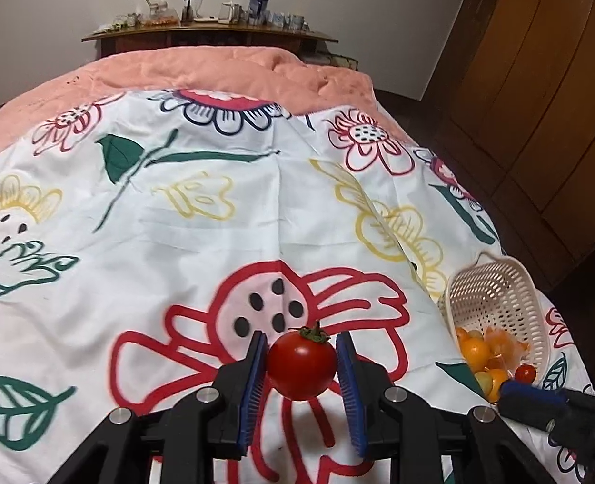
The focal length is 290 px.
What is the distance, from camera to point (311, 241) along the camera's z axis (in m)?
0.232

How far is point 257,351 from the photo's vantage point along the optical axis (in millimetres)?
102

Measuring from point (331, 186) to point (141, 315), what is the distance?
0.682 feet

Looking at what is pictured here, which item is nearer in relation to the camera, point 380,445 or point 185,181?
point 380,445

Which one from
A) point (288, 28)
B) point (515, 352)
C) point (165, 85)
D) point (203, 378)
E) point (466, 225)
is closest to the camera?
point (203, 378)

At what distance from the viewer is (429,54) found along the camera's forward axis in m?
2.593

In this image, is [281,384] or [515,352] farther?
[515,352]

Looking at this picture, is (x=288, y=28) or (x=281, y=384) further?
(x=288, y=28)

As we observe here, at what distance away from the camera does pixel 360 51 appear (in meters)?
2.496

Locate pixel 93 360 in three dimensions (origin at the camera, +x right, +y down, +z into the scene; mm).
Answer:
(-118, 65, 127)

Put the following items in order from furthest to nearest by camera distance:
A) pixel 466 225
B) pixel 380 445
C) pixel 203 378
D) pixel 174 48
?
1. pixel 174 48
2. pixel 466 225
3. pixel 203 378
4. pixel 380 445

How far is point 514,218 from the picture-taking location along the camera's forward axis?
153.1cm

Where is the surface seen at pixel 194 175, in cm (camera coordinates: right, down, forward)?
(-9.6, -6.4, 25.7)

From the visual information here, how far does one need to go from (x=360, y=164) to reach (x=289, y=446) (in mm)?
436

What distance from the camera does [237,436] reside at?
2.43 inches

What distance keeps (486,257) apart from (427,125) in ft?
10.090

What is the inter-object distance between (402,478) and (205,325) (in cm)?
15.1

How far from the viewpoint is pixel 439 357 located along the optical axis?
178 mm

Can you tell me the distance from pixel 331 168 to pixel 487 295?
0.271m

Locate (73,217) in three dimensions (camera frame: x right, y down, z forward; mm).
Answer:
(-239, -32, 246)

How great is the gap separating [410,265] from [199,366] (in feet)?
0.636

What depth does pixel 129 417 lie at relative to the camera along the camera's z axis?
6.0cm

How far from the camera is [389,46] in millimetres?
2486
